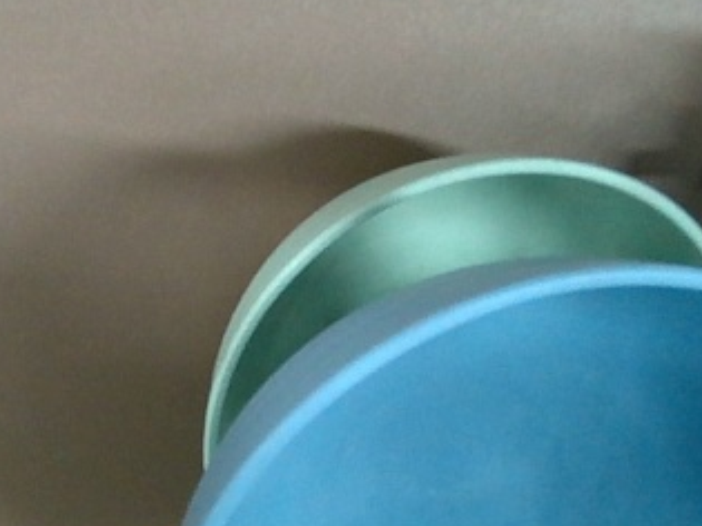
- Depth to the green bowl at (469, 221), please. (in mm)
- around 236 millimeters
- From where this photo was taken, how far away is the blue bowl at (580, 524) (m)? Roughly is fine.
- around 0.19 meters
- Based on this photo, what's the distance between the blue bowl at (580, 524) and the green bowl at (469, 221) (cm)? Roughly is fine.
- around 8 centimeters
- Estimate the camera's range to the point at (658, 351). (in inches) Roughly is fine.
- around 7 inches
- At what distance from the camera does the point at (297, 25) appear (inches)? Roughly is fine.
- around 9 inches
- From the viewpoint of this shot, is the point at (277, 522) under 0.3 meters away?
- yes
